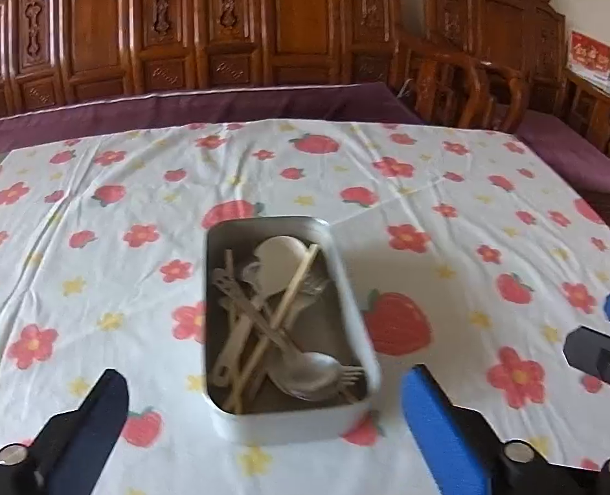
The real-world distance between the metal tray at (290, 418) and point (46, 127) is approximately 1154 mm.
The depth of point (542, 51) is 1290 mm.
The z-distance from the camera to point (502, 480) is 62 mm.
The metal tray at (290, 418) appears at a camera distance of 237 mm.
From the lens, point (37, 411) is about 255 mm away.
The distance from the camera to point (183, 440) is 261 mm.
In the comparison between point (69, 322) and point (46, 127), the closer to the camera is point (69, 322).
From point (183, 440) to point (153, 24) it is 1277 mm.
